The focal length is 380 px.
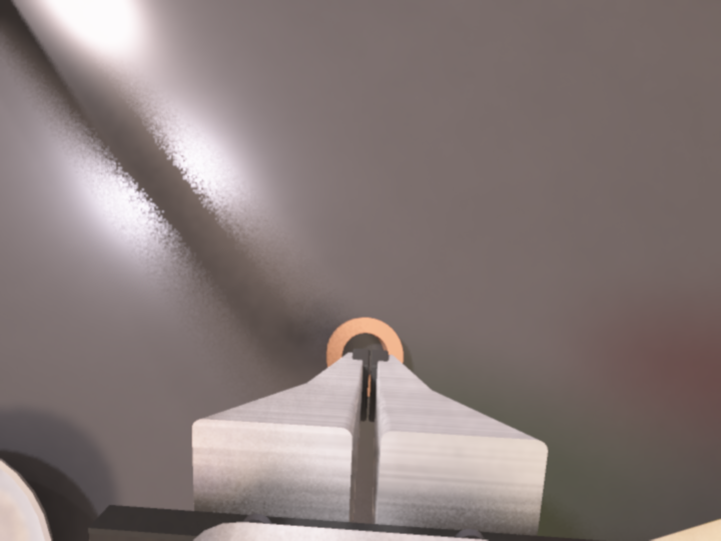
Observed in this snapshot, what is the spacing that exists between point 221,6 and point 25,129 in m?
0.171

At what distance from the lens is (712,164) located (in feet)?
1.073

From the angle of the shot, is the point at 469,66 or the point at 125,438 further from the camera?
the point at 469,66

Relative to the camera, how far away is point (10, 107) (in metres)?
0.269

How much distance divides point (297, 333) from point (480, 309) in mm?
139

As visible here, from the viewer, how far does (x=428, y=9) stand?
0.316 metres

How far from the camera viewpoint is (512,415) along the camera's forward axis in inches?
11.00

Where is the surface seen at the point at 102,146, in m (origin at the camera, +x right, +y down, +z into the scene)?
(-0.187, -0.090, 0.272)

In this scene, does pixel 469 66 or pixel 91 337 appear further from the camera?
pixel 469 66

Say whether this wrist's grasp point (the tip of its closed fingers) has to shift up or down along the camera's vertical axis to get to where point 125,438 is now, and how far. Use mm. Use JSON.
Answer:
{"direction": "down", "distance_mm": 72}

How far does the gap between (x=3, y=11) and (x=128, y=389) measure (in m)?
0.293

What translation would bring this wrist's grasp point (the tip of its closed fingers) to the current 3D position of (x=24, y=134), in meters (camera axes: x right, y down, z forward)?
(-0.243, -0.136, 0.124)

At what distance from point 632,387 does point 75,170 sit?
44.7cm

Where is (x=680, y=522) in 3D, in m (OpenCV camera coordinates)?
(0.241, 0.190, 0.283)

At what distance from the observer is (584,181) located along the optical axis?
1.021 feet

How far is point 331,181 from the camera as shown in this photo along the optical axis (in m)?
0.288

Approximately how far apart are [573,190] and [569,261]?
6.0 cm

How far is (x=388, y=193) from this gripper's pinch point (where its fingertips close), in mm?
179

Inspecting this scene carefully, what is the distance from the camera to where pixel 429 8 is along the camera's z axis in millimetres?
316

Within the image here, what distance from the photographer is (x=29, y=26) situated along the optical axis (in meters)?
0.278

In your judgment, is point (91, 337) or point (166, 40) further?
point (166, 40)

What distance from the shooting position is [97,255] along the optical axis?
0.262 metres

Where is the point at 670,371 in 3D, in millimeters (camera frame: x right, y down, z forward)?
(246, 80, 298)

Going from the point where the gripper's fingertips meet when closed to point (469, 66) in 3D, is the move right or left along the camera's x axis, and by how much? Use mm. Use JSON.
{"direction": "right", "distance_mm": 87}

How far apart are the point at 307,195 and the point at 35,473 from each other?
0.255m
